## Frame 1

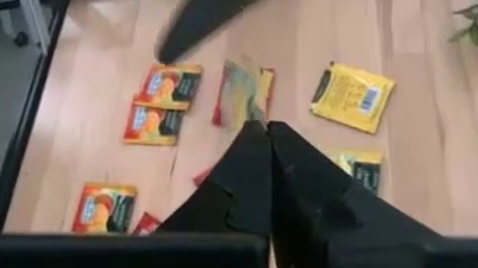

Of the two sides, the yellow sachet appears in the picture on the right.
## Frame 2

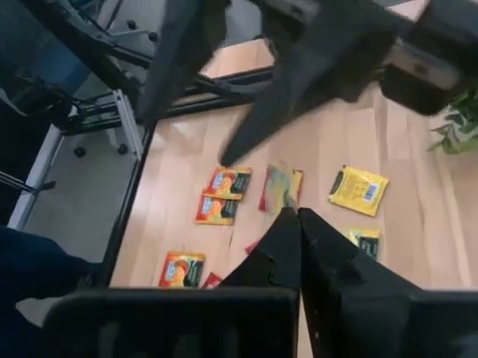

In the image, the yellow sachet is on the right.
